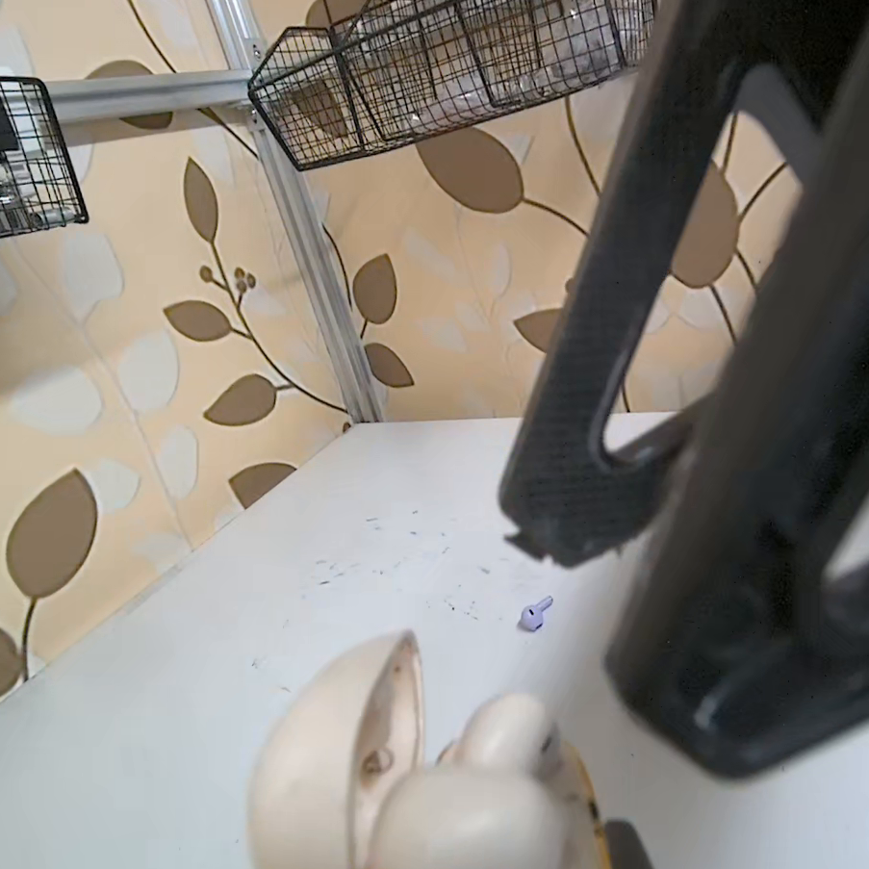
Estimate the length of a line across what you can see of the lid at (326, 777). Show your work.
True size ~ 1.5 cm
Opposite edges: (258, 761), (388, 792)
Apparent size = sqrt((388 - 258)**2 + (792 - 761)**2) = 134 px
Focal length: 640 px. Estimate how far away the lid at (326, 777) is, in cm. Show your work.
Depth = focal length * true size / apparent size = 640 * 1.5 / 134 = 7.2 cm
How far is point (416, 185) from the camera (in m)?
0.791
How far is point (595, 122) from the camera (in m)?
0.669
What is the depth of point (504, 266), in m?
0.791
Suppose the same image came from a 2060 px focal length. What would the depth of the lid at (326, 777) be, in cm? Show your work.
Depth = focal length * true size / apparent size = 2060 * 1.5 / 134 = 23.1 cm
